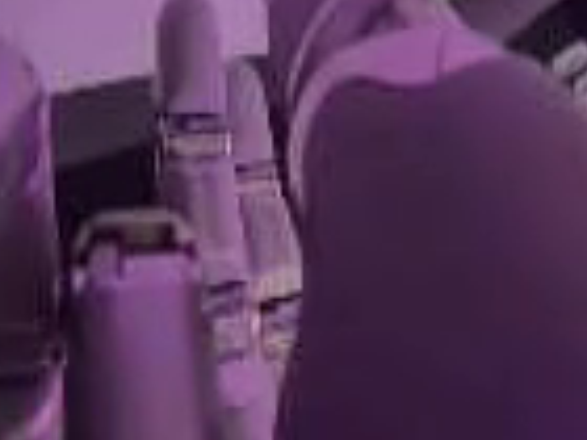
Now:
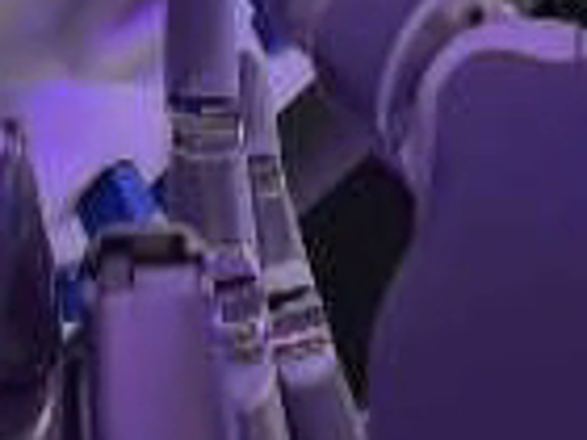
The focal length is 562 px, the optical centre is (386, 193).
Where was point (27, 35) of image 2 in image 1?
out of view
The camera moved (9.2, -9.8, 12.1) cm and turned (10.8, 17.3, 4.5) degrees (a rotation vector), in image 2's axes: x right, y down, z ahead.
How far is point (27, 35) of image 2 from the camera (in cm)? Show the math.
Match in image 1: out of view, so can't triangulate
Depth by eye: about 9.9 cm
